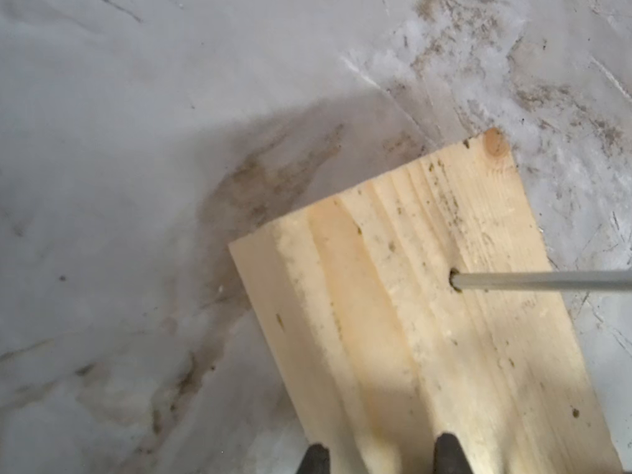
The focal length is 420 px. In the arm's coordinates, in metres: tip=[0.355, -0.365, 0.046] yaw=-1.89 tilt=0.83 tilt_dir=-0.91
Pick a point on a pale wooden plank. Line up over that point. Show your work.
Pale wooden plank: at (422, 329)
Where the gripper would land: (365, 465)
Error right in the image: about 0.011 m
Error up in the image: about 0.029 m
Image right, in the arm's axes = (cos(yaw), sin(yaw)) = (cos(-1.89), sin(-1.89)) = (-0.314, -0.949)
Image up, in the arm's axes = (-sin(yaw), cos(yaw)) = (0.949, -0.314)
Move = error right * image right + error up * image up = 0.011 * (-0.314, -0.949) + 0.029 * (0.949, -0.314) = (0.024, -0.020) m
Goal = tip + move = (0.355, -0.365) + (0.024, -0.020) = (0.379, -0.385) m
Length of the move = sqrt(0.024^2 + (-0.020)^2) = 0.031 m
Lined up to begin with (within 0.02 m)? 0.031 >= 0.02, so no
